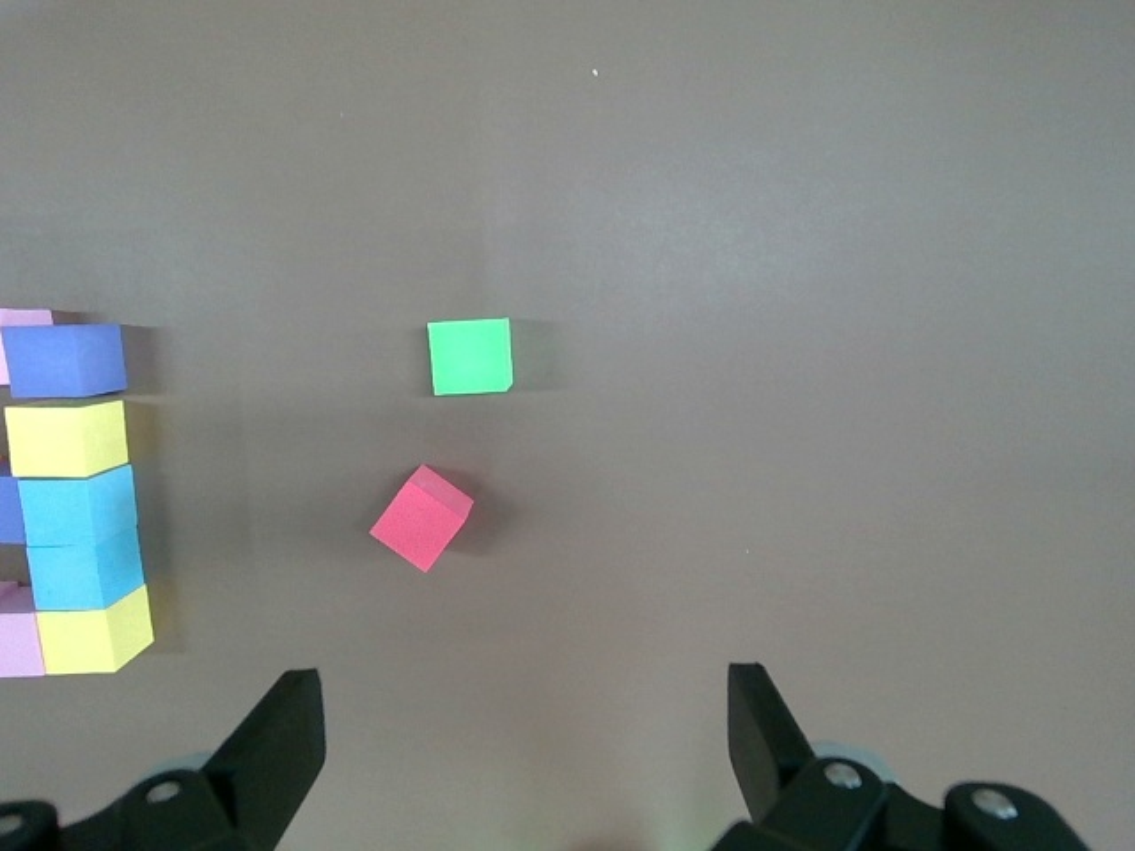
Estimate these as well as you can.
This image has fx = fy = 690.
Sliding the yellow block at column 84, row 642 over to the red cube at column 428, row 513 would move it in the image in this vertical direction: up.
Vertical direction in the photo, the purple block at column 57, row 362 to the yellow block at column 84, row 642: down.
Horizontal move in the image needed to bring the red cube at column 428, row 513 to the yellow block at column 84, row 642: left.
The green cube at column 470, row 350 lies, in relation to the purple block at column 57, row 362, on the right side of it in the image.
Toward the red cube at column 428, row 513, the green cube at column 470, row 350 must move in the image in this vertical direction: down.
